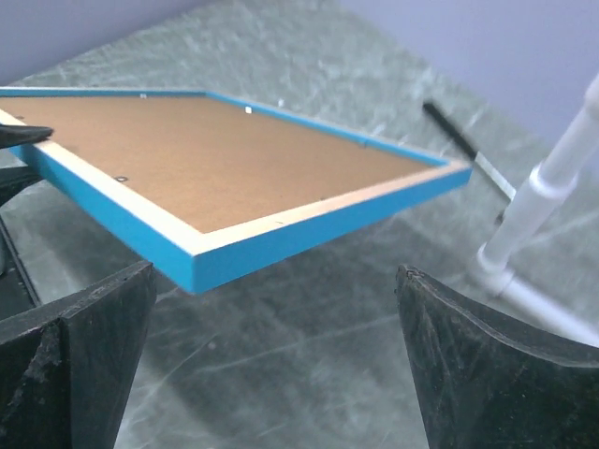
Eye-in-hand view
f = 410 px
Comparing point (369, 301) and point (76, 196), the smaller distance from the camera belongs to point (76, 196).
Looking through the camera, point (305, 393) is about 43.0 cm away.
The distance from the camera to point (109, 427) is 11.2 cm.
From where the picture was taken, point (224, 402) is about 42.2 cm away.
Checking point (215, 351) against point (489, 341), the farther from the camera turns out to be point (215, 351).
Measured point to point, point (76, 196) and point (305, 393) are 30.7 cm apart.
